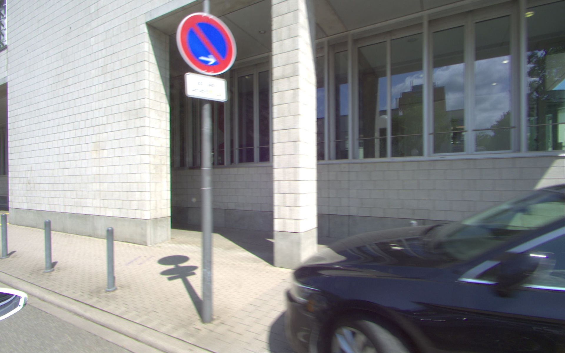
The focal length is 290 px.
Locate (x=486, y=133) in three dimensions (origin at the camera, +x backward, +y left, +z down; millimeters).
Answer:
(-6581, -4632, -1071)

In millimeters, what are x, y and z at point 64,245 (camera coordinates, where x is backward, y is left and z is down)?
(-6614, 4994, 1393)

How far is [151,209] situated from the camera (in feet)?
21.4

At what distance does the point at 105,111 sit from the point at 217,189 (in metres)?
3.48

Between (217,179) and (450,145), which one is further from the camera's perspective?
(217,179)

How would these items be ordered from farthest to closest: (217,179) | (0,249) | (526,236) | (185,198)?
(185,198)
(217,179)
(0,249)
(526,236)

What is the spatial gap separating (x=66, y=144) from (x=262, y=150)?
565cm

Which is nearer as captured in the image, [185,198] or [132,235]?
[132,235]

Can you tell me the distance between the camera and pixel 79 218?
785 cm

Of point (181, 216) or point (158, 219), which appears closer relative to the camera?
point (158, 219)

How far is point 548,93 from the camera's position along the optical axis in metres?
7.69

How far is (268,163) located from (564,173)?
605 centimetres

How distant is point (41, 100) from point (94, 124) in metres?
3.14

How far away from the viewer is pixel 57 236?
7.39 meters

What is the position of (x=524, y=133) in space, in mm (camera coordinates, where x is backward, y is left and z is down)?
(-5244, -4392, -841)

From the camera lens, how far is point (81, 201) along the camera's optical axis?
7.79 m

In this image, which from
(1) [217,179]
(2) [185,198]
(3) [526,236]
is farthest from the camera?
(2) [185,198]

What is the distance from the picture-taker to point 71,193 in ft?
26.5

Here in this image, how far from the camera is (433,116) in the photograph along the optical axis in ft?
20.8

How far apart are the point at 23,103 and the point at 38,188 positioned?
2932 millimetres

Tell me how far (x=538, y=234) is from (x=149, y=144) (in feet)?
21.9

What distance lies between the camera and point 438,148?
6.97 meters

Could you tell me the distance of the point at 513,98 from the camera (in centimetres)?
563
